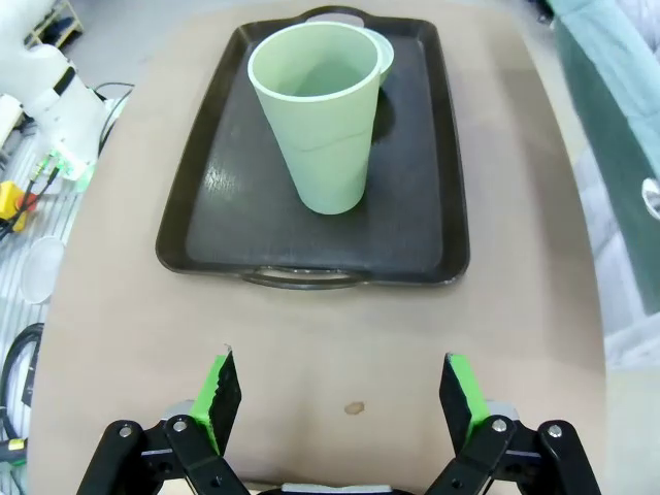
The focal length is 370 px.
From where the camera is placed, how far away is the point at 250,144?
0.397 metres

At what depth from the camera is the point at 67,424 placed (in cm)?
29.3

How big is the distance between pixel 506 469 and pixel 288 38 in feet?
0.915

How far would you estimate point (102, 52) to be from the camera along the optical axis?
1.979 meters

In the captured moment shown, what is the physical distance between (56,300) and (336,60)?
39.2 cm

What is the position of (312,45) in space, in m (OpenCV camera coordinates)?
(-0.014, -0.159, 0.250)

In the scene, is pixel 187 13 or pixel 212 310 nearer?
pixel 212 310

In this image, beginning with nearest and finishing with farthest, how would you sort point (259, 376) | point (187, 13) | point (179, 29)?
1. point (259, 376)
2. point (179, 29)
3. point (187, 13)

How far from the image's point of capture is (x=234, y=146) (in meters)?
0.398

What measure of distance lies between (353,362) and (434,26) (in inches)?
17.45

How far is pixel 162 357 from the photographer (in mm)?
316

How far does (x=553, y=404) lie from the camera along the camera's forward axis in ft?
0.891

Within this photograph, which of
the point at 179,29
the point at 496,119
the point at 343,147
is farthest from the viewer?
the point at 179,29

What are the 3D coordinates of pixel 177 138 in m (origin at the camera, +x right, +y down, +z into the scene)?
(-0.190, -0.147, 0.419)

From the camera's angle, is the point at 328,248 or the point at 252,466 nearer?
the point at 252,466

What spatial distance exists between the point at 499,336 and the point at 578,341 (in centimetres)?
8.4

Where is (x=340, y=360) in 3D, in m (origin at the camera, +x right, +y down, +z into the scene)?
(0.008, 0.086, 0.305)

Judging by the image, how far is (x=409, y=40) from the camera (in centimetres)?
45.7

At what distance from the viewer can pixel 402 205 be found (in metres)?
0.352

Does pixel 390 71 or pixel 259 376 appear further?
pixel 390 71

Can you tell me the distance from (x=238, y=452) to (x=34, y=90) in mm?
598

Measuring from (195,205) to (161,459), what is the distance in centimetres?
32.3

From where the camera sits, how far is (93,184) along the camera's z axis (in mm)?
407
